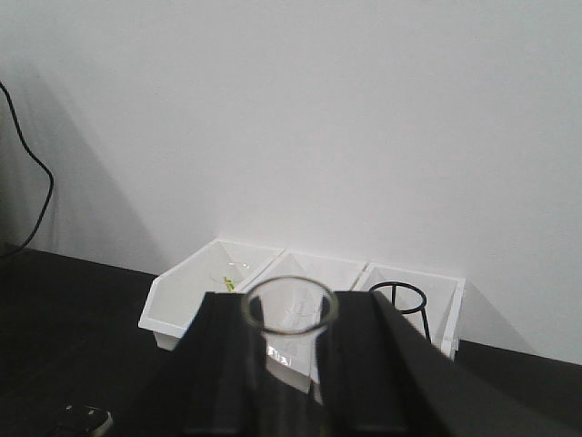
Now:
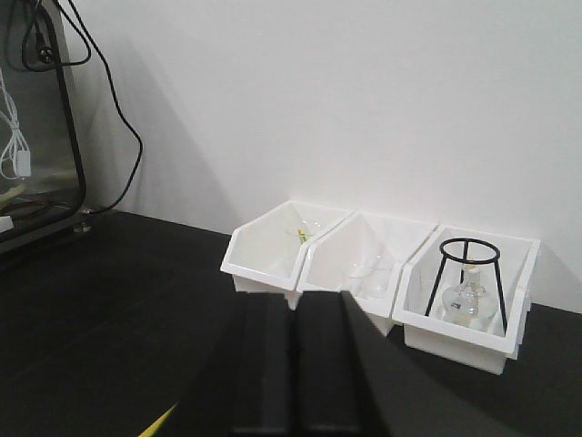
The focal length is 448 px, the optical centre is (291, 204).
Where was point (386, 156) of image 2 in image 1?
[313, 194]
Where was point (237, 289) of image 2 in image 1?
[159, 345]
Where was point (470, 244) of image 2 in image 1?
[398, 289]
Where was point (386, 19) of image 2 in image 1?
[307, 57]
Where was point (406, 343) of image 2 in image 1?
hidden
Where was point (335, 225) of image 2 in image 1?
[263, 268]
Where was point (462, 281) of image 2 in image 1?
hidden
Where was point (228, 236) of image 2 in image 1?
[151, 278]
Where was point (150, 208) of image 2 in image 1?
[65, 246]
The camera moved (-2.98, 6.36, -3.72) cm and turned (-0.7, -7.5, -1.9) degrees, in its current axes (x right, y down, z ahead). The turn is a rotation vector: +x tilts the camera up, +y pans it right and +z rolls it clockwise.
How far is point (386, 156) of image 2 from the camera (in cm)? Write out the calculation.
Match in image 1: (313, 194)
Lens distortion: small
Without the rotation = (313, 194) rotated by (0.7, 7.5, 1.9) degrees = (373, 190)
Parallax in y = 190 - 156 = 34 px
Pixels from centre = 190 - 204 = -14 px
Depth = (focal length * move down - pixels from centre * move ahead) / parallax = (448 * 6.36 - (-14) * (-3.72)) / 34 = (2849.28 - 52.08) / 34 = 2797.2 / 34 = 82.3 cm
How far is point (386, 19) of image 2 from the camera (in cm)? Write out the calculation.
Match in image 1: (307, 57)
Lens distortion: small
Without the rotation = (307, 57) rotated by (0.7, 7.5, 1.9) degrees = (372, 50)
Parallax in y = 50 - 19 = 31 px
Pixels from centre = 50 - 204 = -154 px
Depth = (focal length * move down - pixels from centre * move ahead) / parallax = (448 * 6.36 - (-154) * (-3.72)) / 31 = (2849.28 - 572.88) / 31 = 2276.4 / 31 = 73.4 cm
